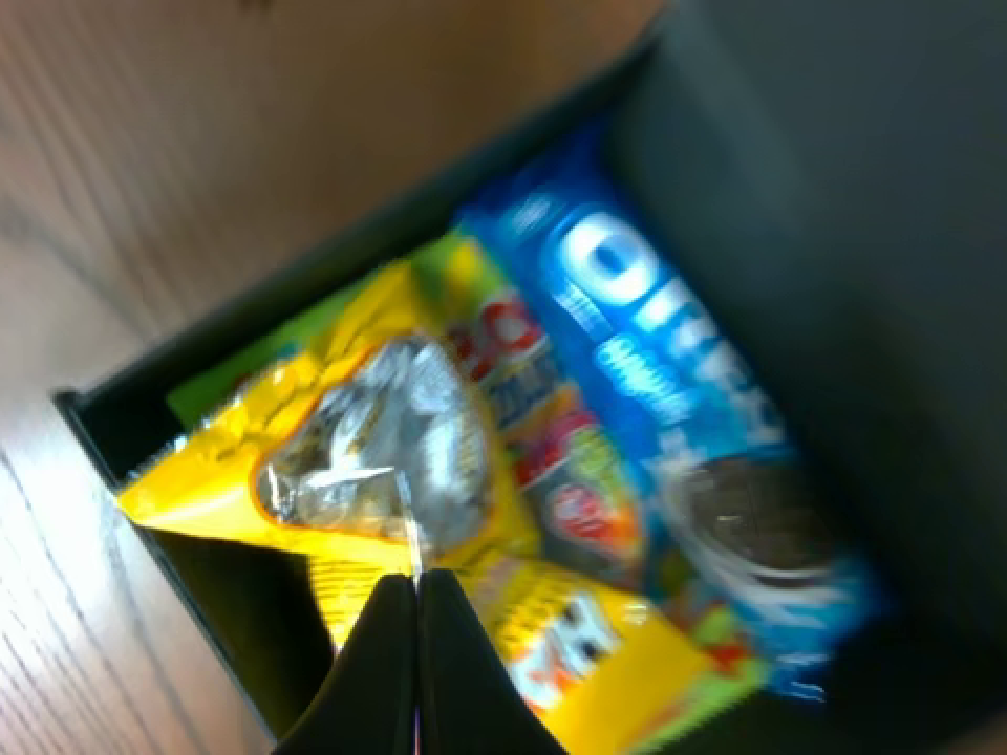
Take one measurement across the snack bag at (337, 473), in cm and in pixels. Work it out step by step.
Real span ~ 7.9 cm
Opposite edges: (217, 536), (476, 401)
Apparent span = sqrt((476 - 217)**2 + (536 - 401)**2) = 292 px
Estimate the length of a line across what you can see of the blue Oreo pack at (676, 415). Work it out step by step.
Real span ~ 17.6 cm
Opposite edges: (531, 167), (823, 666)
Apparent span = sqrt((823 - 531)**2 + (666 - 167)**2) = 578 px
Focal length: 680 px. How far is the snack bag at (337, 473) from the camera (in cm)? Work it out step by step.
Depth = focal length * real span / apparent span = 680 * 7.9 / 292 = 18.4 cm
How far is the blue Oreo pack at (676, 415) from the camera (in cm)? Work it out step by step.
Depth = focal length * real span / apparent span = 680 * 17.6 / 578 = 20.7 cm
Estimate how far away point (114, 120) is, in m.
0.250
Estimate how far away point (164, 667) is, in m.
0.252
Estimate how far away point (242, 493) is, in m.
0.164
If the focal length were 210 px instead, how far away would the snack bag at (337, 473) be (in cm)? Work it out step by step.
Depth = focal length * real span / apparent span = 210 * 7.9 / 292 = 5.7 cm
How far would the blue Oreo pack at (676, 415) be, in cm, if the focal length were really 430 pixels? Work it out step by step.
Depth = focal length * real span / apparent span = 430 * 17.6 / 578 = 13.1 cm
